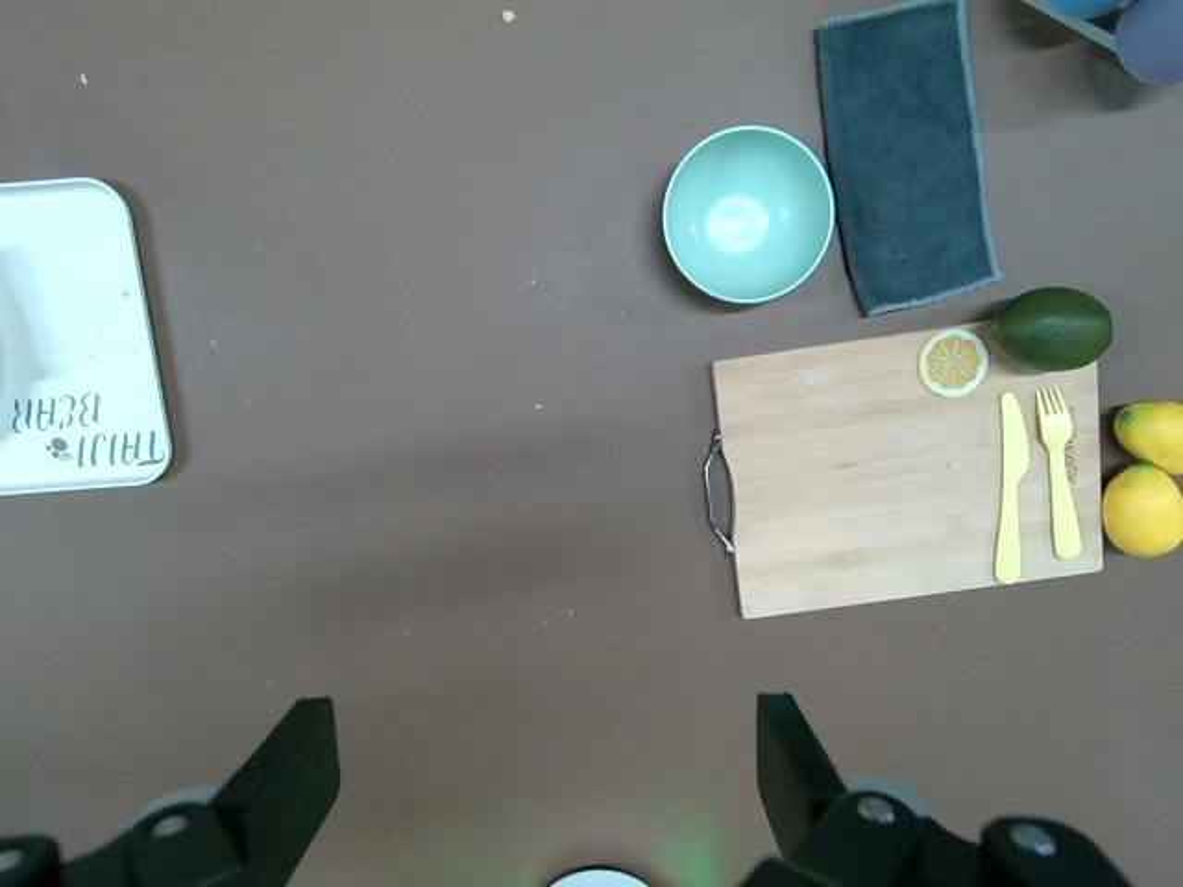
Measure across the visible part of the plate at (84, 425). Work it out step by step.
Actual span ≈ 27.1 cm
Edges: (85, 180), (85, 488)
Apparent span = 488 - 180 = 308 px
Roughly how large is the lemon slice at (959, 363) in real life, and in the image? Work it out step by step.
Actual span ≈ 5.9 cm
Edges: (919, 363), (987, 363)
Apparent span = 987 - 919 = 68 px
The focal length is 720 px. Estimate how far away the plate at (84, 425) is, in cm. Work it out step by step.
Distance from the camera = focal length × actual span / apparent span = 720 × 27.1 / 308 = 63.4 cm
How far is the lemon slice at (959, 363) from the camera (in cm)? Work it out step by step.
Distance from the camera = focal length × actual span / apparent span = 720 × 5.9 / 68 = 62.5 cm
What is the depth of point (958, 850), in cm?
10.1
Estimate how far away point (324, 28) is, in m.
0.583
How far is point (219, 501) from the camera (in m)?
0.654
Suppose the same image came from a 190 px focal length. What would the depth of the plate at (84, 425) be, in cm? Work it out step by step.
Distance from the camera = focal length × actual span / apparent span = 190 × 27.1 / 308 = 16.7 cm
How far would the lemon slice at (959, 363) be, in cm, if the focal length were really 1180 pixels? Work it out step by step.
Distance from the camera = focal length × actual span / apparent span = 1180 × 5.9 / 68 = 102.4 cm
